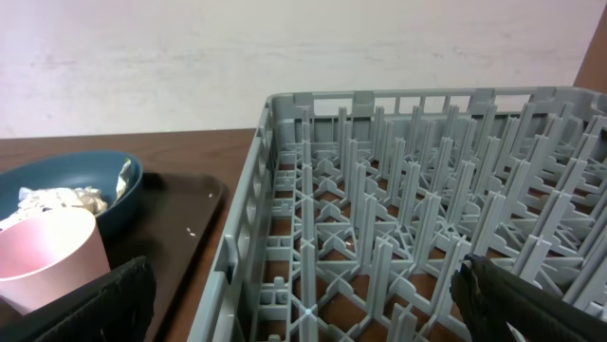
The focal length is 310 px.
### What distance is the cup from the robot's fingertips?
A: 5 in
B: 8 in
B: 8 in

